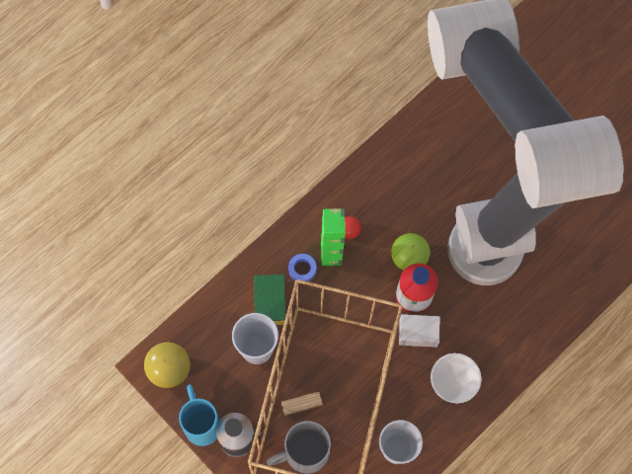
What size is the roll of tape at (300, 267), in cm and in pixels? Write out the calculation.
Real span ≈ 5.0 cm
Endpoints: (288, 267), (315, 267)
Span in the image = 315 − 288 = 27 px
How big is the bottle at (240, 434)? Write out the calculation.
Real span ≈ 6.5 cm
Endpoints: (216, 434), (254, 434)
Span in the image = 254 − 216 = 38 px
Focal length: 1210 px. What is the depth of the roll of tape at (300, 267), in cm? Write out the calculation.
Depth = focal length × real span / span in the image = 1210 × 5.0 / 27 = 224.1 cm
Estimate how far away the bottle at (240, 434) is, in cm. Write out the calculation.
Depth = focal length × real span / span in the image = 1210 × 6.5 / 38 = 207.0 cm
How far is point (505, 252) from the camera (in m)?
2.164
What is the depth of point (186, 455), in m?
3.005
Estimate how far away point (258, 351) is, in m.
2.247
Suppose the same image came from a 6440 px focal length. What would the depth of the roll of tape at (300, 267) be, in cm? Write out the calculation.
Depth = focal length × real span / span in the image = 6440 × 5.0 / 27 = 1192.6 cm
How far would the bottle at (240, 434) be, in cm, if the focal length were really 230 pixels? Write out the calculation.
Depth = focal length × real span / span in the image = 230 × 6.5 / 38 = 39.3 cm
